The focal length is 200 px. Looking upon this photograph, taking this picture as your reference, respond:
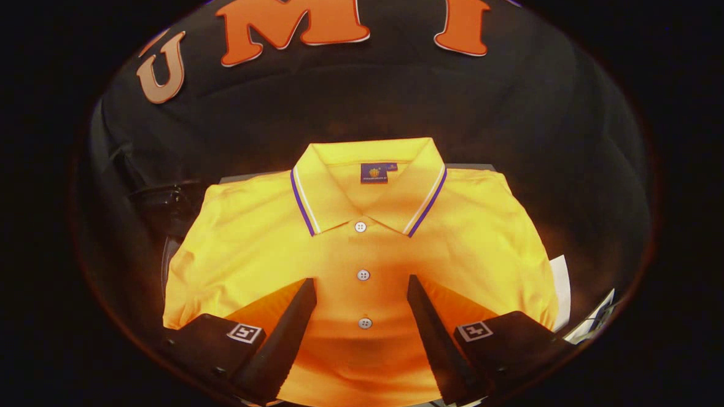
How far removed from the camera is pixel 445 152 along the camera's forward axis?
2.075ft

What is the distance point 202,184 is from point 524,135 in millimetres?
1458

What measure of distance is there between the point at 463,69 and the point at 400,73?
0.587 ft

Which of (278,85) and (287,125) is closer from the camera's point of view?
(278,85)

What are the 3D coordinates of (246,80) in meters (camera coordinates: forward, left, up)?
(0.356, 0.315, 0.381)

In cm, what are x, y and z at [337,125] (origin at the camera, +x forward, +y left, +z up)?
(53.6, 7.2, 26.2)

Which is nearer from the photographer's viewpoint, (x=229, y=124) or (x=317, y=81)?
(x=317, y=81)

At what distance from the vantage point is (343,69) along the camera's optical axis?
1.217 feet

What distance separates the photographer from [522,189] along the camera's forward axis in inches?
29.91

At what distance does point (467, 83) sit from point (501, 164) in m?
0.452

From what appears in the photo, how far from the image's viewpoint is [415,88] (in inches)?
16.48

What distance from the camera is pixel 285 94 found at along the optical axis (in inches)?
16.75

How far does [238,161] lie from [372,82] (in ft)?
1.903

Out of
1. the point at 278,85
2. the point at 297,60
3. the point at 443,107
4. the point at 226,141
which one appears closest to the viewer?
the point at 297,60

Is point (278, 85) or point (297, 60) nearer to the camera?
point (297, 60)

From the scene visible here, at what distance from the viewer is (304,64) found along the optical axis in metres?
0.346

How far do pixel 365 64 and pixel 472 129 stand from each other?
0.403 m

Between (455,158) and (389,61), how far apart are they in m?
0.462

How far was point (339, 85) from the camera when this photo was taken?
16.38 inches

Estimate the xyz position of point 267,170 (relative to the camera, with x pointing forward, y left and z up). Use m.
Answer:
(0.696, 0.367, 0.146)

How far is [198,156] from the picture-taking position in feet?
1.931

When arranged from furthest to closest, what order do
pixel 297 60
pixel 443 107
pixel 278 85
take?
pixel 443 107 → pixel 278 85 → pixel 297 60

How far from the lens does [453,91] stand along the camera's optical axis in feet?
1.352
